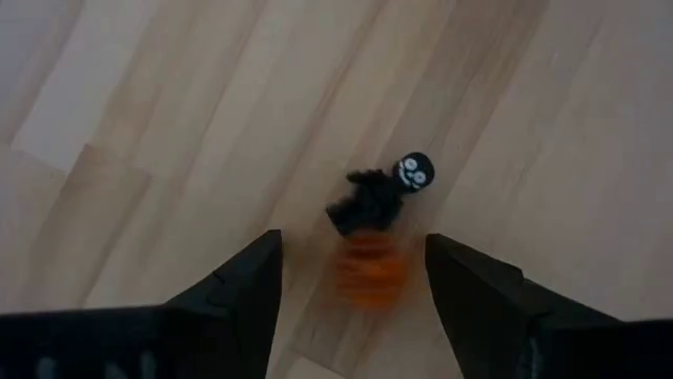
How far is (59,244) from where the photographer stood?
112 mm

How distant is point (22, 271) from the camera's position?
0.368 ft

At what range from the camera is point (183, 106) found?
0.374 ft

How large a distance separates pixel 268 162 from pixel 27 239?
0.277 ft

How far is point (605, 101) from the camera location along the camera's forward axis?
4.51 inches

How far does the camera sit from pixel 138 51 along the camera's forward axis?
0.115 metres

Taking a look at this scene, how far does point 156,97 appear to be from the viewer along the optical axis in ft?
0.374

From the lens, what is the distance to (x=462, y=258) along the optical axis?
0.085 metres

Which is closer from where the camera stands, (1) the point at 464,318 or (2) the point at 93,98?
(1) the point at 464,318

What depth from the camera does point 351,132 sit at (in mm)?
114

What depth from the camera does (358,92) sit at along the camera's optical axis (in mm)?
114

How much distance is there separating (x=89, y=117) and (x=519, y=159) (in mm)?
146

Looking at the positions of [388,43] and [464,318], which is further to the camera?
[388,43]

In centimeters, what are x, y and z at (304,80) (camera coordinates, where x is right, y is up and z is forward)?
(-1.2, 3.8, 11.4)

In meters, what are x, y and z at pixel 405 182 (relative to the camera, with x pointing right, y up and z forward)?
(0.021, 0.003, 0.106)

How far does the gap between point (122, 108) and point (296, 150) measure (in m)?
0.060

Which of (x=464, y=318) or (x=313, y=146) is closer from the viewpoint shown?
(x=464, y=318)

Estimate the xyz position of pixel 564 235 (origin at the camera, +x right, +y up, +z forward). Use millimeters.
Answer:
(76, -14, 113)

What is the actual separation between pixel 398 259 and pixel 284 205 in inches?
1.63

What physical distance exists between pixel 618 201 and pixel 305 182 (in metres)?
0.106

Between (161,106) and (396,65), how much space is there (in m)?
0.081
